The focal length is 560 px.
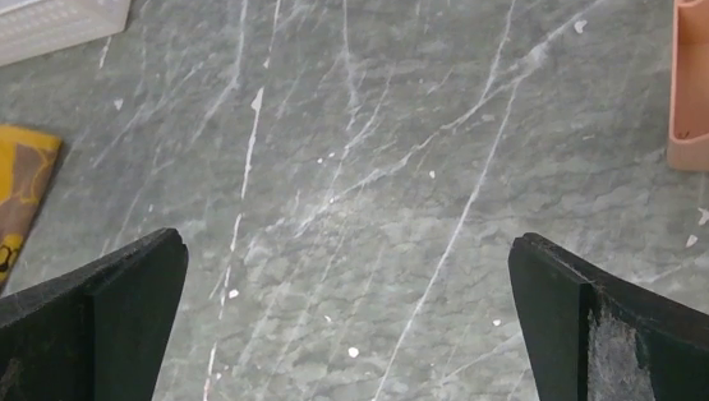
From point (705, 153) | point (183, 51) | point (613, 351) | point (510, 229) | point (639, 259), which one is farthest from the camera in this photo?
point (183, 51)

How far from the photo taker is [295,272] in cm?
41.1

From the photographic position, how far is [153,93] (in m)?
0.54

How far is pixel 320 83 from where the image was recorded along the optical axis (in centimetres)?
45.1

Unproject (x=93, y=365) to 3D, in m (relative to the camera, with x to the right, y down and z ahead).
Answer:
(-0.048, 0.030, 0.103)

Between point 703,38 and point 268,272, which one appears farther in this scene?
point 268,272

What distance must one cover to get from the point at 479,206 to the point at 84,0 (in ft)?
1.44

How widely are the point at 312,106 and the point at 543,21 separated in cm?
18.7

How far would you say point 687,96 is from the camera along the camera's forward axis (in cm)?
31.9

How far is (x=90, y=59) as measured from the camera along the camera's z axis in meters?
0.61

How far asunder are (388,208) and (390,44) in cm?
13.5

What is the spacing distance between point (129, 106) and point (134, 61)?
2.06 inches

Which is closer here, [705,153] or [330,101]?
[705,153]

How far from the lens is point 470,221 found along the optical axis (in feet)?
1.19

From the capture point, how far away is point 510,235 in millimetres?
347

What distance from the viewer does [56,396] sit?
3.60 inches

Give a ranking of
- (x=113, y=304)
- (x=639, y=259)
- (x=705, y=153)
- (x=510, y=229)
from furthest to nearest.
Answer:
(x=510, y=229), (x=639, y=259), (x=705, y=153), (x=113, y=304)

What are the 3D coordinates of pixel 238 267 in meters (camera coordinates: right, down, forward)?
(-0.090, 0.052, 0.435)

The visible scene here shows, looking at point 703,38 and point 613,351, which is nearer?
point 613,351

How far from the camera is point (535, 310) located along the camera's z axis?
0.417 ft

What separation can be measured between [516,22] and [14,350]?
37.8 cm

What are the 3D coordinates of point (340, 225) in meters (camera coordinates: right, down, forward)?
(-0.010, 0.018, 0.404)

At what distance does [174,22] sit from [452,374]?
1.430ft
